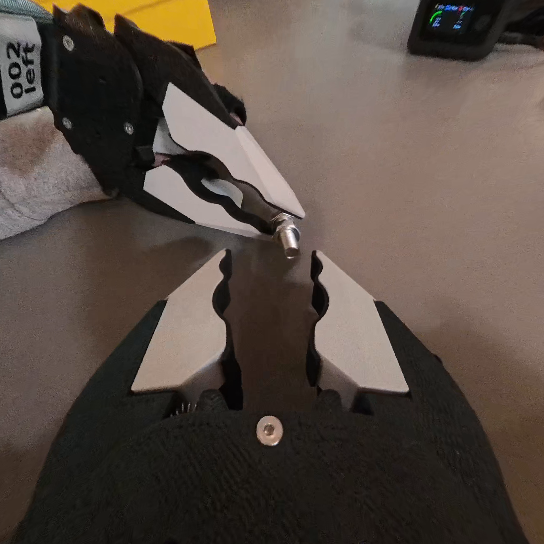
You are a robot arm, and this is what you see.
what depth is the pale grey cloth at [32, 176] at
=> 7.4in
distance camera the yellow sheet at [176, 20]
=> 10.7in
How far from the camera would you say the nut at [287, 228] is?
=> 5.5in
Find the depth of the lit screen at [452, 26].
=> 8.2in
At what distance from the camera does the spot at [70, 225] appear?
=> 8.4in
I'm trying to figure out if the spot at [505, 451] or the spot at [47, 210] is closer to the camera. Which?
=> The spot at [505, 451]
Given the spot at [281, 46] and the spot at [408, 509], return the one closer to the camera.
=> The spot at [408, 509]
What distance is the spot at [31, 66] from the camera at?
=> 4.5in
